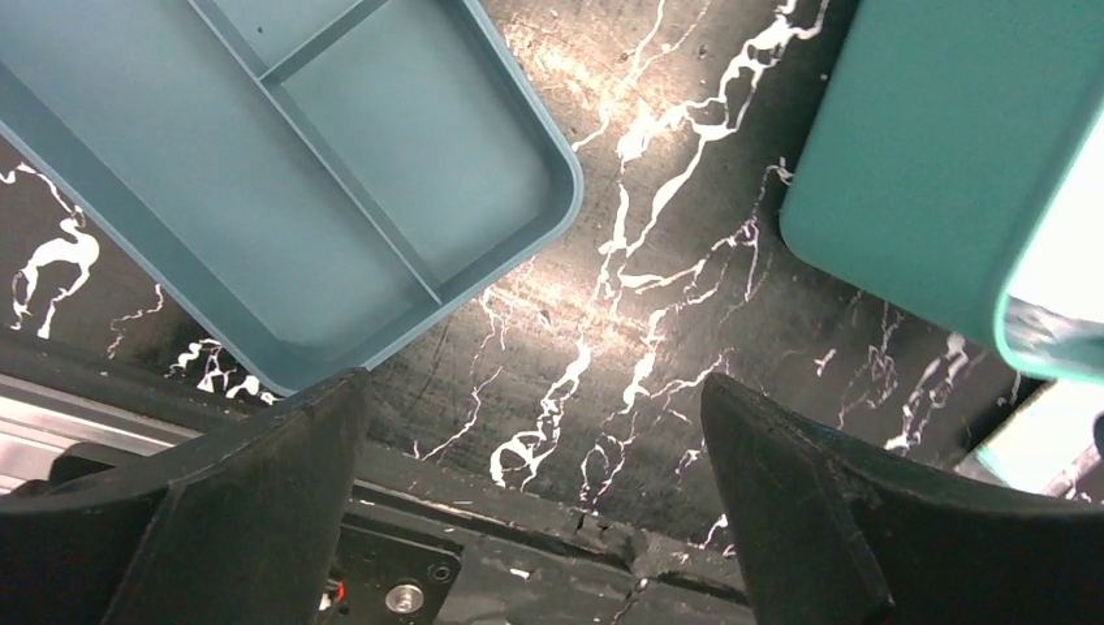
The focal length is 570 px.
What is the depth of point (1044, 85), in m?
0.154
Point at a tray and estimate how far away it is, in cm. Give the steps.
Location: (309, 149)
Endpoints: (70, 196), (581, 196)
Size in the image = 581 - 70 = 511 px
Actual size ≈ 18.3 cm
Depth = focal length * actual size / size in the image = 570 * 18.3 / 511 = 20.4 cm
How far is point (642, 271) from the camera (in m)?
0.267
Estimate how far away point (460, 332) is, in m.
0.264
